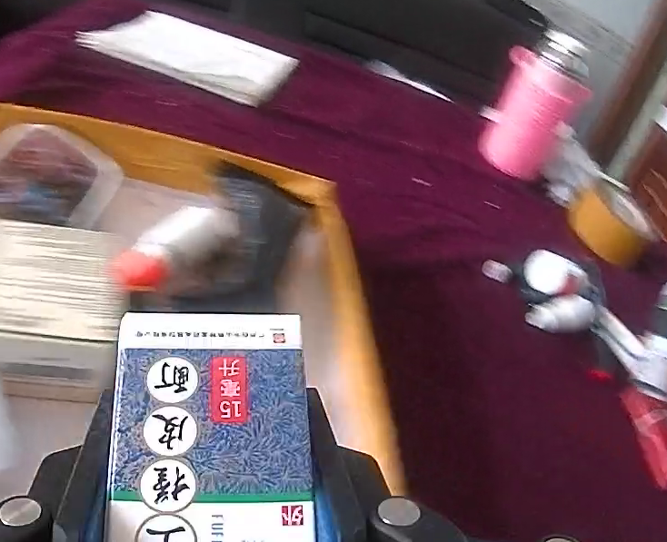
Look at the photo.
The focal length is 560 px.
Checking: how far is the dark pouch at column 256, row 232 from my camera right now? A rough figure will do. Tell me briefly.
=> 30cm or so.
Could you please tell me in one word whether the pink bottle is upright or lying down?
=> Upright
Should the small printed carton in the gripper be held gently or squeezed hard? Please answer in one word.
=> Gently
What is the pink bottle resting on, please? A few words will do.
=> A table with a dark purple cloth
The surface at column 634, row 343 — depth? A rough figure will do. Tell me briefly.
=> Depth: 41cm.
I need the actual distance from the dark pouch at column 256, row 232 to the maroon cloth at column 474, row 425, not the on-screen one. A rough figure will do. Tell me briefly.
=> Roughly 17cm.
